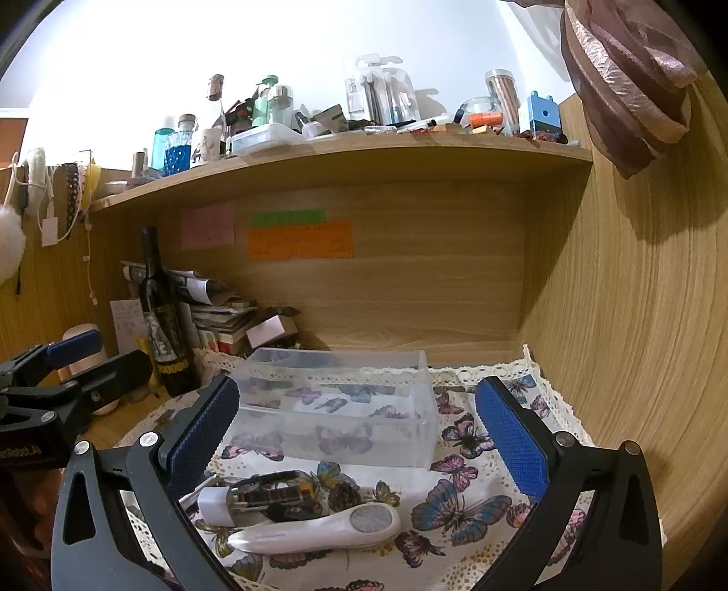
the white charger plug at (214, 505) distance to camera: 175 mm
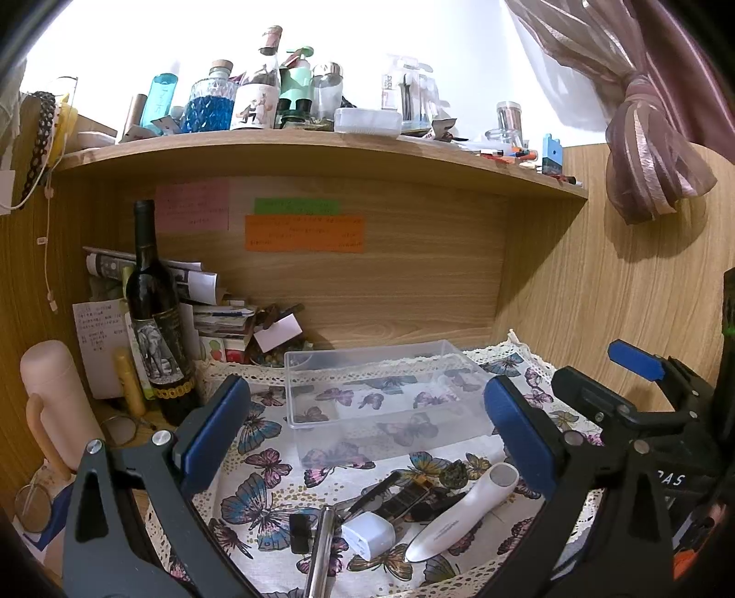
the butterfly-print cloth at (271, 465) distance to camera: 257 mm
